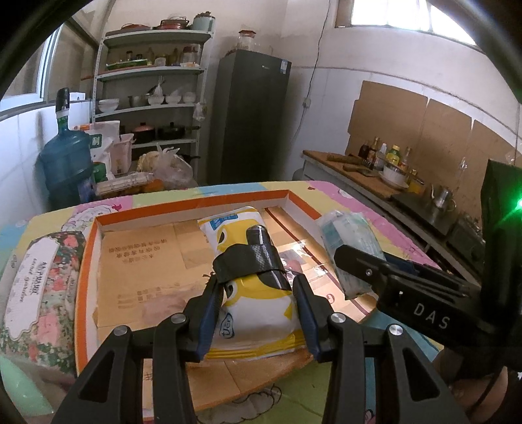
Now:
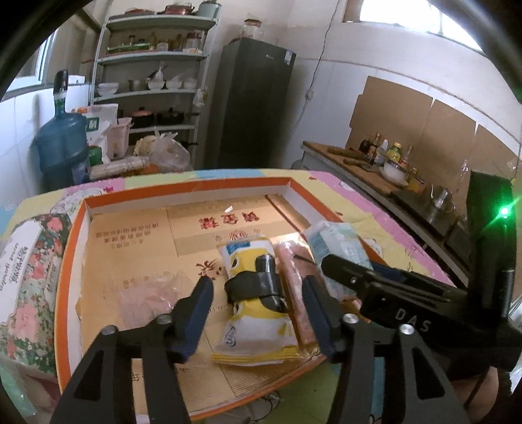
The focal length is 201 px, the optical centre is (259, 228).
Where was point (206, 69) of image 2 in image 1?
[204, 82]
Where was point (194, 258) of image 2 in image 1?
[201, 269]
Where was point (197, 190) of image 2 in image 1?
[201, 207]
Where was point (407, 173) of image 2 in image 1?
[406, 175]
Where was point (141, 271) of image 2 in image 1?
[153, 282]
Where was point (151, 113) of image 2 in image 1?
[152, 128]
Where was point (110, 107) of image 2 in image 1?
[112, 124]
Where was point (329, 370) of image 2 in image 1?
[325, 366]
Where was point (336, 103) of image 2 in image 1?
[334, 110]
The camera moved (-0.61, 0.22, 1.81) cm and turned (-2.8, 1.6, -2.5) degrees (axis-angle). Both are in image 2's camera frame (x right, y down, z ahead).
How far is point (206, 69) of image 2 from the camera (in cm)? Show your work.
Match in image 1: (204, 82)
Lens distortion: too large to triangulate
Depth by eye ~ 123.6 cm
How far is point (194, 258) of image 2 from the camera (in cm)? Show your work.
Match in image 1: (201, 269)
Lens distortion: small
Without the rotation = (201, 269) rotated by (2.8, -1.6, 2.5) degrees = (194, 256)
Disparity in y = 256 - 258 = -2 px, too small to triangulate
Depth by eye ~ 18.2 cm
